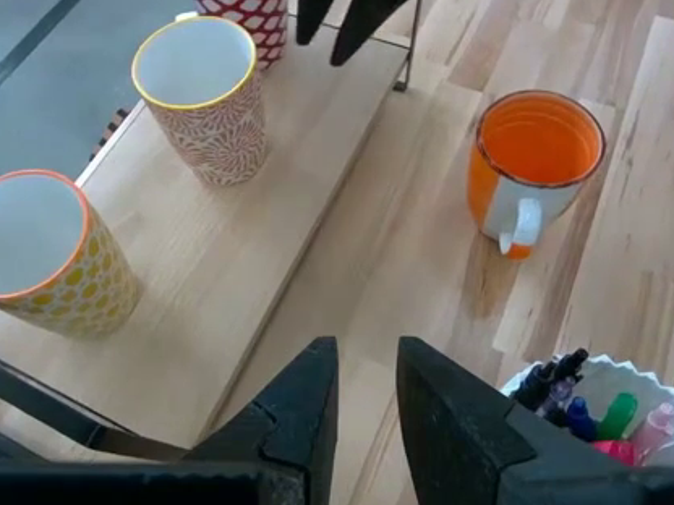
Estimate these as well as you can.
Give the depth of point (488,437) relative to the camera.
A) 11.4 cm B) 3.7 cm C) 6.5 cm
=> C
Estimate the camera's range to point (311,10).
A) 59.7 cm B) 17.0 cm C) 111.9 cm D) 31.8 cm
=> D
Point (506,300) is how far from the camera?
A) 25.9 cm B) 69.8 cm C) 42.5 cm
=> C
